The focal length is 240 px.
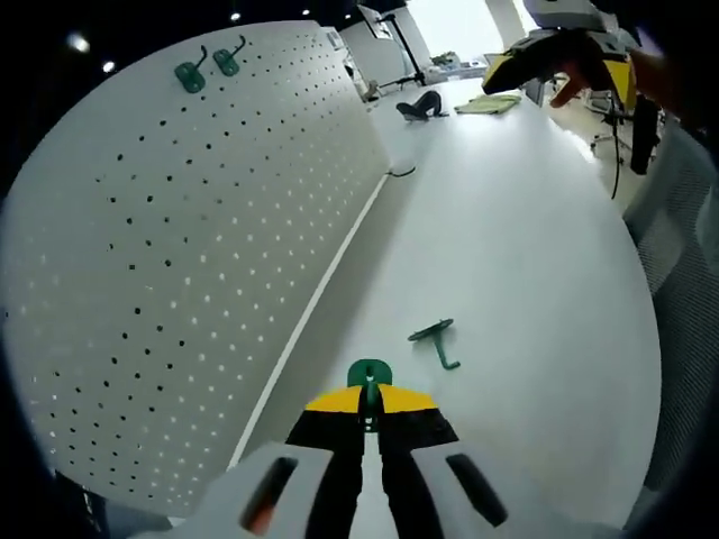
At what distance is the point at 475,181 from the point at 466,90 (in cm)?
100.9

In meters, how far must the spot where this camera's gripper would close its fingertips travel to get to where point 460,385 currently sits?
0.106

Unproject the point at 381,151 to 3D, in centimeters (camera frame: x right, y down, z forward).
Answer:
(3.3, -25.7, 44.5)

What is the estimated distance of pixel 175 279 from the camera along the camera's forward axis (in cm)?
15.7

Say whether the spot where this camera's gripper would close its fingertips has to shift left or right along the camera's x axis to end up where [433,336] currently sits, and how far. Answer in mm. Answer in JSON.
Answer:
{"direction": "right", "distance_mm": 67}

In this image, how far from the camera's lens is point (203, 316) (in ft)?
0.595

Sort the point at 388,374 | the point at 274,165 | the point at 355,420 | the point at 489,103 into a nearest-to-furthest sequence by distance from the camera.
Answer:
the point at 355,420 < the point at 388,374 < the point at 274,165 < the point at 489,103

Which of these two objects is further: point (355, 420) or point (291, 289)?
point (291, 289)

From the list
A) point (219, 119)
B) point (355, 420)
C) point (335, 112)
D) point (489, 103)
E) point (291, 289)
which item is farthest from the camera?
point (489, 103)

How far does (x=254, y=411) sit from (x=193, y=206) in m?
0.232

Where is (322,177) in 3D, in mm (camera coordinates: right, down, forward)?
(-59, -135, 308)

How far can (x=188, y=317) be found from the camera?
0.167 meters

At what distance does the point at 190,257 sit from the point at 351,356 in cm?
18.6

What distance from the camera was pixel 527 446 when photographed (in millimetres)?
114

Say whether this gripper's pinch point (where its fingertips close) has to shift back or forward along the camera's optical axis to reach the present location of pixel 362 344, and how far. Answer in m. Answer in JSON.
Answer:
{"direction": "forward", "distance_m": 0.119}

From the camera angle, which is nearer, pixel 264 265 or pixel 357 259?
pixel 264 265

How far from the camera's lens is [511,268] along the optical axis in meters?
0.222

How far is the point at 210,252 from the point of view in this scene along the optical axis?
0.609ft

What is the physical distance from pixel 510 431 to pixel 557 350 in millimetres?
81

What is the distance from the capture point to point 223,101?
0.162 metres

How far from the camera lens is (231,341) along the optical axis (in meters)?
0.207

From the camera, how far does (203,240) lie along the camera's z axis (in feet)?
0.587

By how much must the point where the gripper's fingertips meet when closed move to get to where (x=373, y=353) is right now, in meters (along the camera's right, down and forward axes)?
(0.010, 0.028, 0.106)

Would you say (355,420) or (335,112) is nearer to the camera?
(355,420)

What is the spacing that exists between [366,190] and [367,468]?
0.405 metres

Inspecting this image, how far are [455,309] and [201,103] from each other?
0.331 metres

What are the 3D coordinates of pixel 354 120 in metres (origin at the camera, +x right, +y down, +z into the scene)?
(-0.020, -0.273, 0.357)
